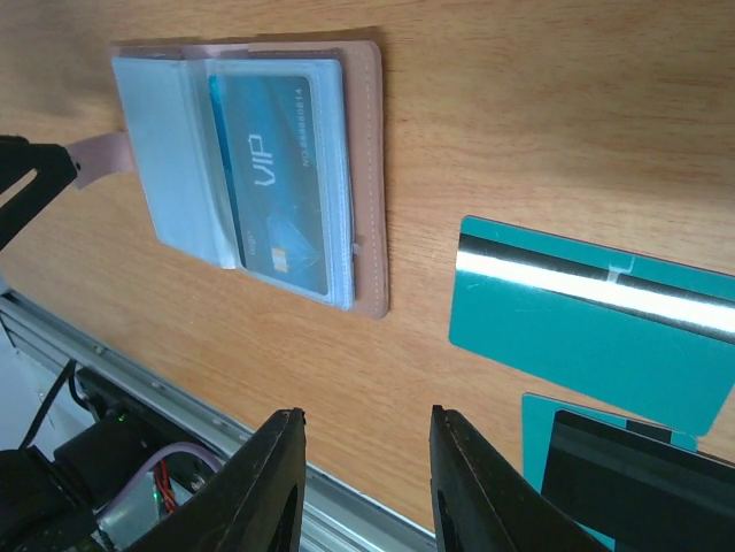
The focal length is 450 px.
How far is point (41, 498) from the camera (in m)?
0.322
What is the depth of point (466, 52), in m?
0.129
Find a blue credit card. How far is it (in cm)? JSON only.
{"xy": [264, 115], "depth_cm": 16.8}
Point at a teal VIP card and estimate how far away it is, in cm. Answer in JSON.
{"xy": [632, 330], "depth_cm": 13.5}
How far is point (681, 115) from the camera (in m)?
0.107
